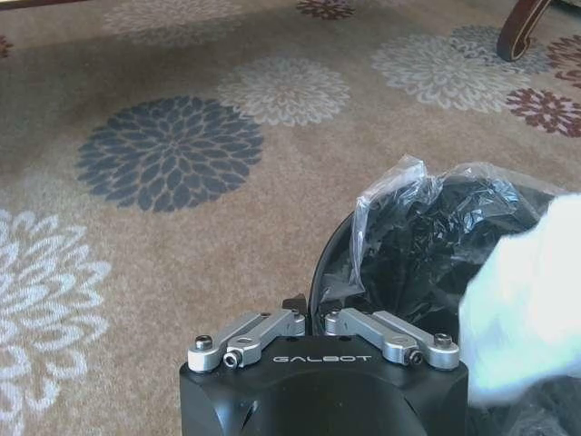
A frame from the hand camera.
How far does the point at 150,361 lie from the point of view of this shot? I need it in centimeters. Tell me briefly.
47 cm, roughly.
Quick one: depth of the point at 221,198? I need it in centimeters. Tell me briefly.
Roughly 66 cm.
What's the camera depth reading for the point at 121,291? I need it in centimeters. Tell me briefly.
It's roughly 53 cm from the lens.
